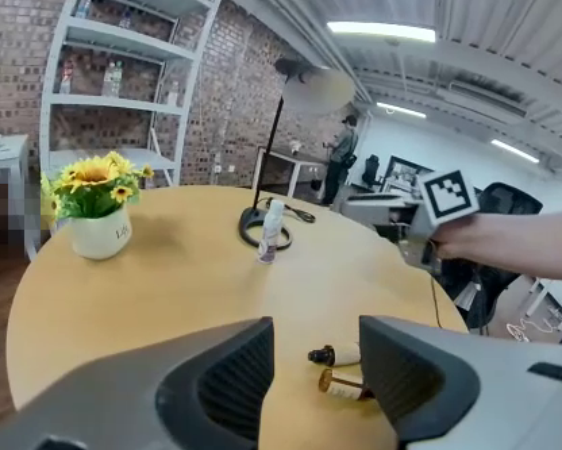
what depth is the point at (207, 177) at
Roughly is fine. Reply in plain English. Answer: In this image, the depth of the point at (207, 177) is roughly 2.6m.
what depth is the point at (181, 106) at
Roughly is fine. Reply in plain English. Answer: In this image, the depth of the point at (181, 106) is roughly 1.9m.
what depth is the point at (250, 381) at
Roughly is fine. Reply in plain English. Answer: In this image, the depth of the point at (250, 381) is roughly 0.1m.
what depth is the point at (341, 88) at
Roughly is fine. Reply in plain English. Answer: In this image, the depth of the point at (341, 88) is roughly 0.4m.
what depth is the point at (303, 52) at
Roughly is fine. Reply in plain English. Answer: In this image, the depth of the point at (303, 52) is roughly 2.7m.
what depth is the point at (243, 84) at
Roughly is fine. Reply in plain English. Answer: In this image, the depth of the point at (243, 84) is roughly 2.3m.
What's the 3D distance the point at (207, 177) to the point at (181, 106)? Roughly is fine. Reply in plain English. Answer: The distance of the point at (207, 177) from the point at (181, 106) is about 0.9m.
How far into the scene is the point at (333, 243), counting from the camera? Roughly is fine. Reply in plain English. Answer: The camera is separated from the point at (333, 243) by 0.6m.
